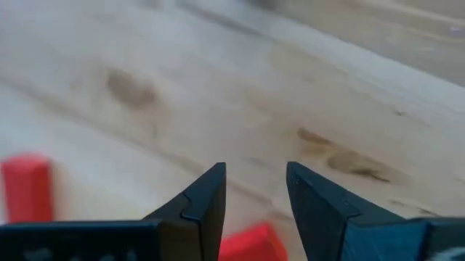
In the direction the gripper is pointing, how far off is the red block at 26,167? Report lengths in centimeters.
3.9 cm more.
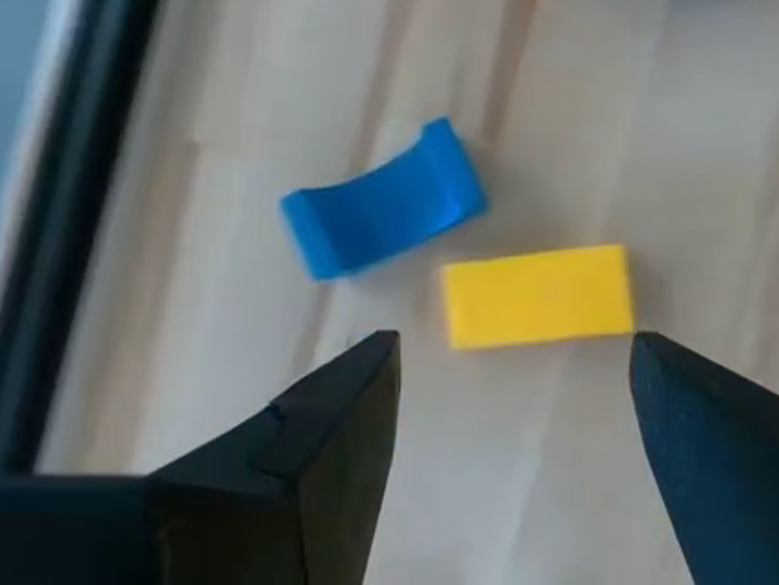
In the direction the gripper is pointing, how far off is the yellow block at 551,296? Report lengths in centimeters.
8.6 cm more.
